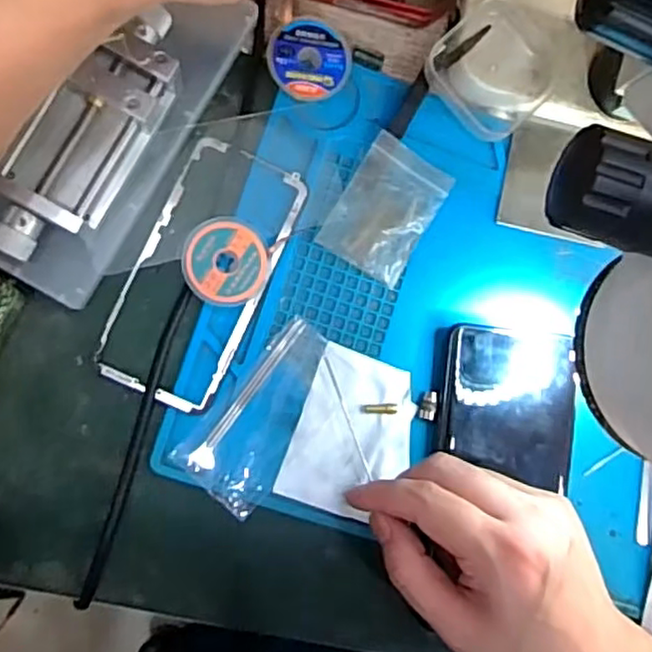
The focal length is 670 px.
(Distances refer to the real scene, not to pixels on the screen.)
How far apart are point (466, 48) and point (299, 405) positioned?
0.22m

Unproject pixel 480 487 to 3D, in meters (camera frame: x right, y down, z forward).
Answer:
(0.069, 0.072, 0.300)

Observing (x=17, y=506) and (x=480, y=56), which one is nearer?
(x=17, y=506)

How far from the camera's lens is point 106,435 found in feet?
1.14

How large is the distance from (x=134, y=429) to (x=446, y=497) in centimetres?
16.4

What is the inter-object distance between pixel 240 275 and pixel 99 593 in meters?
0.18

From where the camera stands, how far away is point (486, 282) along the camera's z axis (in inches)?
15.69

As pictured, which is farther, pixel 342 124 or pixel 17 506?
pixel 342 124

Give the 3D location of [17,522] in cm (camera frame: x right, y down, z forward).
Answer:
(-15.6, 10.0, 33.9)

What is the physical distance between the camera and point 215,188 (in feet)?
1.20

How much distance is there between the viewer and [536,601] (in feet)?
0.90

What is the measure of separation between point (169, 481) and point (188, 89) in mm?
207

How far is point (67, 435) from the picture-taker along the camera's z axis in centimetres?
34.6

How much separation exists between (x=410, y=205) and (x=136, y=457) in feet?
0.67

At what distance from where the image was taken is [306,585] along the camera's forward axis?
361 millimetres

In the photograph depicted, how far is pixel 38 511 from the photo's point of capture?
1.118ft

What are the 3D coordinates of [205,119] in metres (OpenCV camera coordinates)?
(-0.067, -0.114, 0.369)

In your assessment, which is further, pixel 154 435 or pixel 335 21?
pixel 335 21

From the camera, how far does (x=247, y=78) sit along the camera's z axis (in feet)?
1.22

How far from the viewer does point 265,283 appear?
0.36 m

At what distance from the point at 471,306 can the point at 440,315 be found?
0.105 feet
